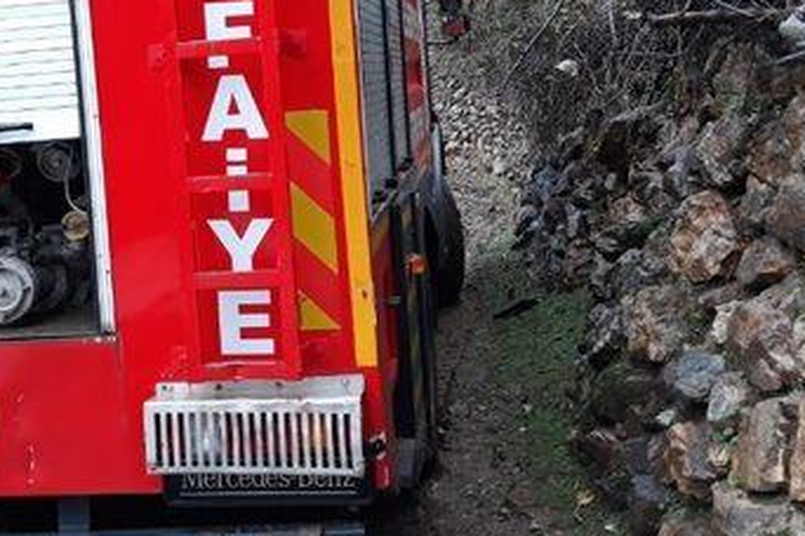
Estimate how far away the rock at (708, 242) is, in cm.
448.4
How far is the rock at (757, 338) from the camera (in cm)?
376.1
